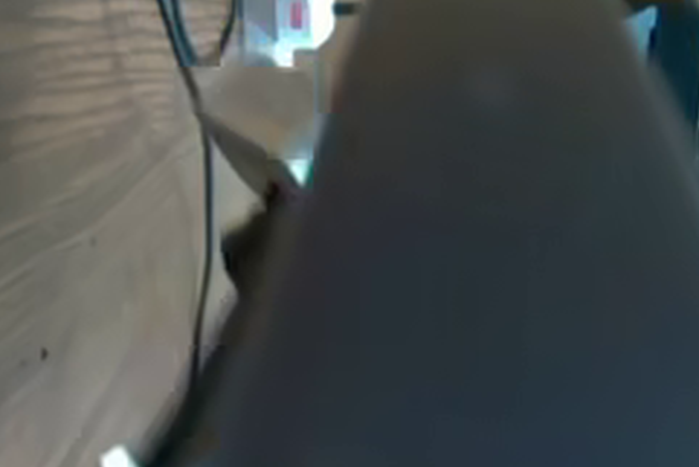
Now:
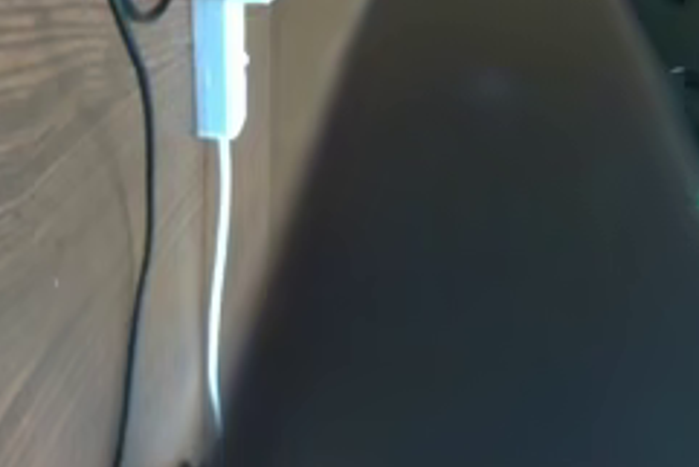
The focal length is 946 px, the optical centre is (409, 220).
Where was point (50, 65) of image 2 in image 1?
[122, 106]
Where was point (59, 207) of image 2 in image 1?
[129, 236]
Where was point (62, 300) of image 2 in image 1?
[131, 323]
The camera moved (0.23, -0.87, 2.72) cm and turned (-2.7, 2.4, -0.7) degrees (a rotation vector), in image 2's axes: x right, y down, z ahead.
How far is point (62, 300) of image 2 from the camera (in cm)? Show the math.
Match in image 1: (131, 323)
Lens distortion: small
With the camera's turn undone = (131, 323) rotated by (2.7, -2.4, 0.7) degrees = (88, 275)
Shift in x = 88 - 62 = 26 px
Pixels from centre = 88 - 409 = -321 px
Depth = (focal length × move right - pixels from centre × move ahead) / shift = (946 × 0.23 - (-321) × 2.72) / 26 = (217.58 - (-873.12)) / 26 = 1090.7 / 26 = 42.0 cm
